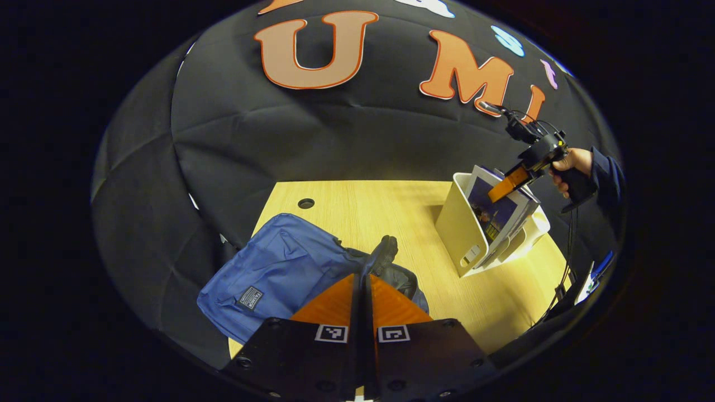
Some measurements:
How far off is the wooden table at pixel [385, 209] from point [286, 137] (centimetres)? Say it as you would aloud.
Forty-two centimetres

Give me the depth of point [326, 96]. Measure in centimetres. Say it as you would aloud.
Forty-one centimetres

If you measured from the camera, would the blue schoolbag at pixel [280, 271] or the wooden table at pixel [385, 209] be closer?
The blue schoolbag

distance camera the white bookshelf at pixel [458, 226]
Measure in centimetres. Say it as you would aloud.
Forty centimetres

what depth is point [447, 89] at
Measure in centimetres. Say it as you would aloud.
Thirty-seven centimetres

